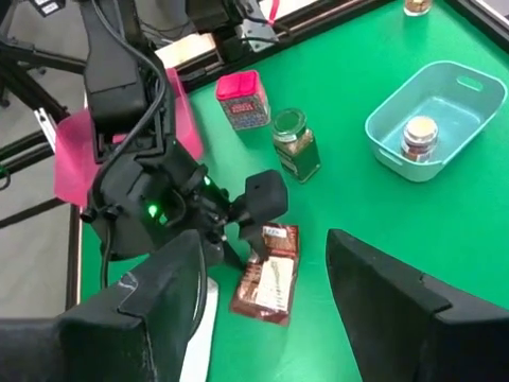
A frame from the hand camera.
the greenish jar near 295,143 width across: 2.0 inches.
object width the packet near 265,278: 2.4 inches.
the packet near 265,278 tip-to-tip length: 4.7 inches.
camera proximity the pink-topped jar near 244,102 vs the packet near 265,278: The packet.
